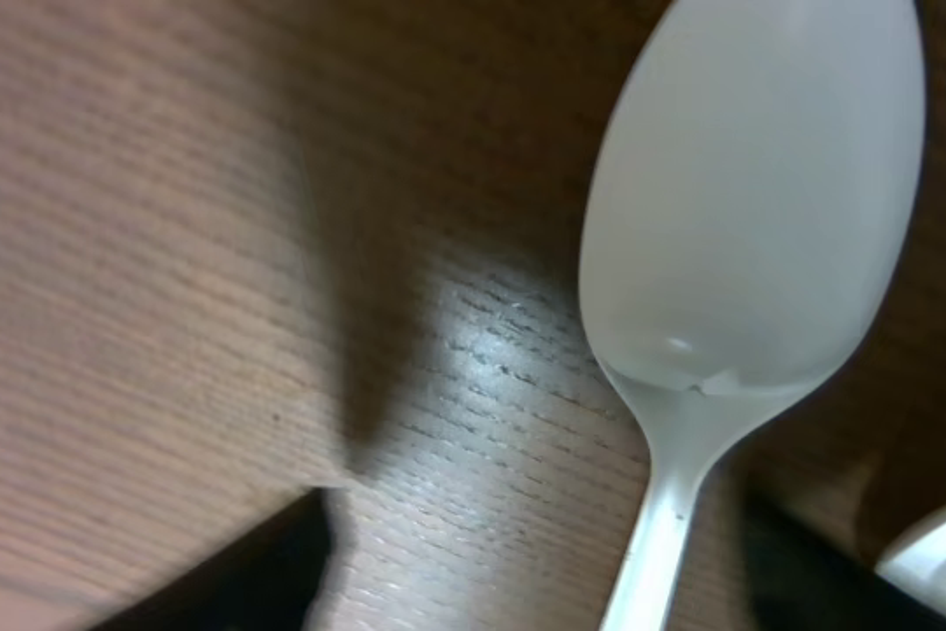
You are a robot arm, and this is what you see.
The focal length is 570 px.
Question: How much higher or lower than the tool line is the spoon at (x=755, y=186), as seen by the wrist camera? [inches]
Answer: 2.2 inches up

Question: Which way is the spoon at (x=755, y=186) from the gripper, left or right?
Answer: right

